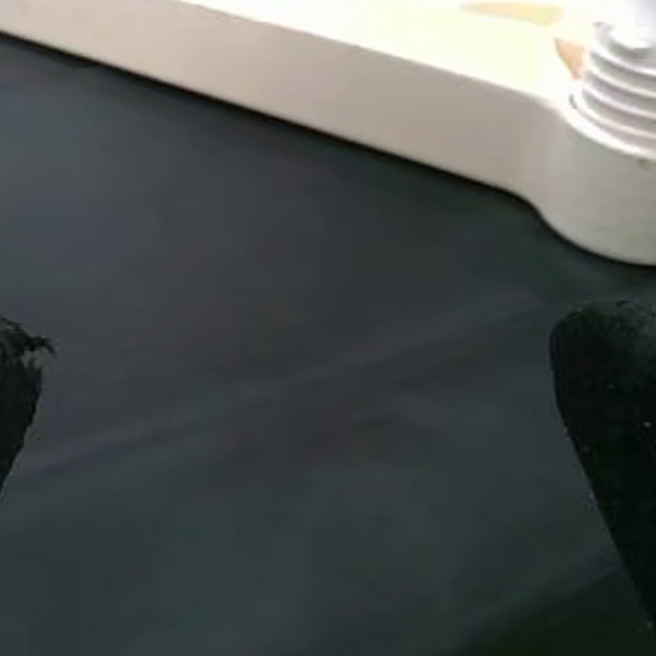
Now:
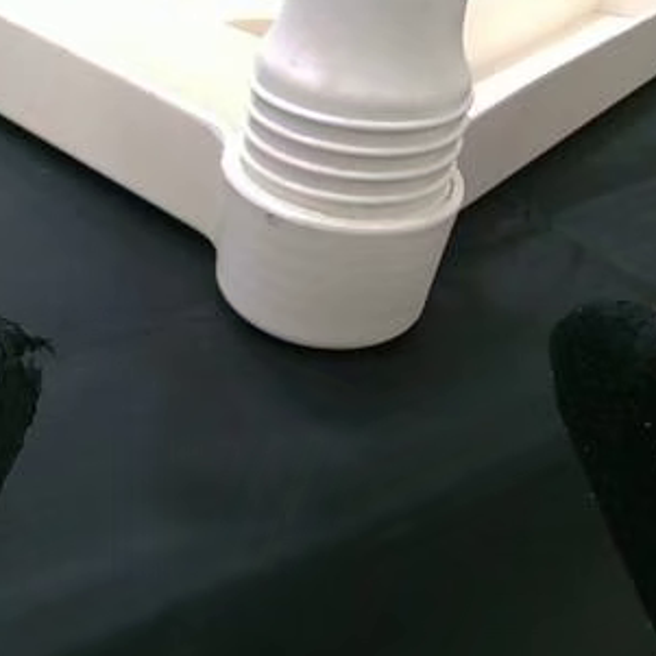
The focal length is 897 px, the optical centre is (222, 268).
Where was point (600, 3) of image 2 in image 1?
out of view
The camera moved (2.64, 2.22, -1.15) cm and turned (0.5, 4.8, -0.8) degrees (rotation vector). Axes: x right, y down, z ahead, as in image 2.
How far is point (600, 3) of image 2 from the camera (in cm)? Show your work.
Same point in image 1: out of view, so can't triangulate
Depth ≈ 43.6 cm
